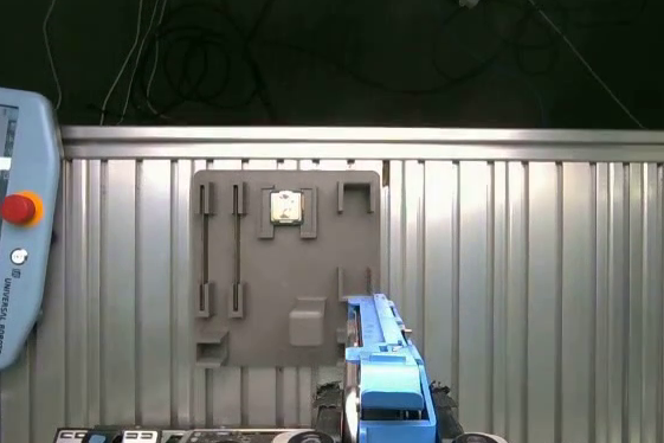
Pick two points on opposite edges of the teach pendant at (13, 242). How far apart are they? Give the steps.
Physical size ≈ 28.6 cm
Endpoints: (13, 89), (13, 361)
Size in the image = 361 − 89 = 272 px
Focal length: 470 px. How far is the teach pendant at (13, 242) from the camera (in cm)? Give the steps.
Distance from the camera = focal length × physical size ÷ size in the image = 470 × 28.6 ÷ 272 = 49.4 cm
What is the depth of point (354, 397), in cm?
14.2
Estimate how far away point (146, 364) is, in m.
0.524
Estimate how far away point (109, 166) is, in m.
0.523
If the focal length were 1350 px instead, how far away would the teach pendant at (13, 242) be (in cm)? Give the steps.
Distance from the camera = focal length × physical size ÷ size in the image = 1350 × 28.6 ÷ 272 = 141.9 cm
